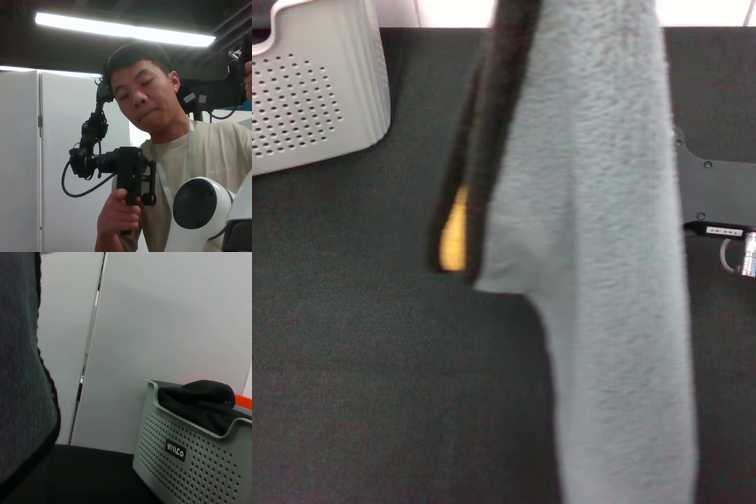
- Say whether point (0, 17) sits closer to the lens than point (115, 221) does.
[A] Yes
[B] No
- B
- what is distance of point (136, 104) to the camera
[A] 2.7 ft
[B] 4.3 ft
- A
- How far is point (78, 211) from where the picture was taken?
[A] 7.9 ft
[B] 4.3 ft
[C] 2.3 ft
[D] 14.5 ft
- B
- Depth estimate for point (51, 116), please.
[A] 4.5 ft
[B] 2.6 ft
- A
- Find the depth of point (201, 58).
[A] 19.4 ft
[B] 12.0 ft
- A
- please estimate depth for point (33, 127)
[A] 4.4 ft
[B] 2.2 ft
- A
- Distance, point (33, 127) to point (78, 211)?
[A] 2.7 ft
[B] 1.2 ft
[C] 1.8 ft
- B
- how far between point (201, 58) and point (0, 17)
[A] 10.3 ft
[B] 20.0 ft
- A
